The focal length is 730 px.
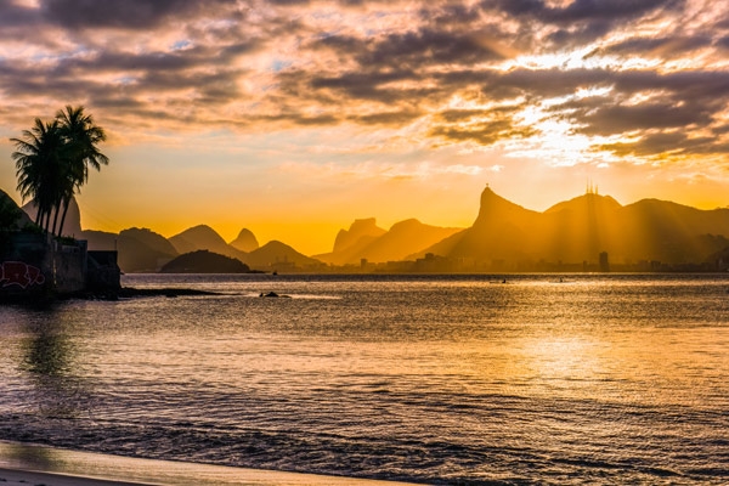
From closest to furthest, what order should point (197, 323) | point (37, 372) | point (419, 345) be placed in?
point (37, 372) → point (419, 345) → point (197, 323)

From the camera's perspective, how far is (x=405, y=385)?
28.8m

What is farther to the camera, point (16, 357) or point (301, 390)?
point (16, 357)

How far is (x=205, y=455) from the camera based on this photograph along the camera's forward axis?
16688 millimetres

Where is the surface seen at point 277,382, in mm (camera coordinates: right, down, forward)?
(-3459, 5540, 29219)

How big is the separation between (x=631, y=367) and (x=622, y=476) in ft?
72.8

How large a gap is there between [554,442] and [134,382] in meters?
17.5

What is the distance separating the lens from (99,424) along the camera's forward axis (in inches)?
792

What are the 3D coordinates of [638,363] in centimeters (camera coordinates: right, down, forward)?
(1401, 618, 3753)

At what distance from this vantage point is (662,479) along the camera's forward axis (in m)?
15.1

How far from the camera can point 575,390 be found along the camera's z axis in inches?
1094

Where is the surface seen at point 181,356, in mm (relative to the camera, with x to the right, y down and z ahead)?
(-9914, 6159, 39781)

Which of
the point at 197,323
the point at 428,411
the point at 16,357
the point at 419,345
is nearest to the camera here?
the point at 428,411

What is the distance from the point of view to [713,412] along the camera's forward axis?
22562 mm

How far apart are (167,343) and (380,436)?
3211 cm

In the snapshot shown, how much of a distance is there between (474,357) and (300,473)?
26240mm

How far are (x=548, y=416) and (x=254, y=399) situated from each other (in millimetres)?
9707

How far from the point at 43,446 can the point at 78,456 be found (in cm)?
166

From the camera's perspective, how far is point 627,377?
105 ft

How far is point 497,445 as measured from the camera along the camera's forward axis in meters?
18.1

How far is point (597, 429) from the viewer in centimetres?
2006

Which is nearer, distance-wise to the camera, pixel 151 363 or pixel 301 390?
pixel 301 390

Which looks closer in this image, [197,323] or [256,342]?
[256,342]
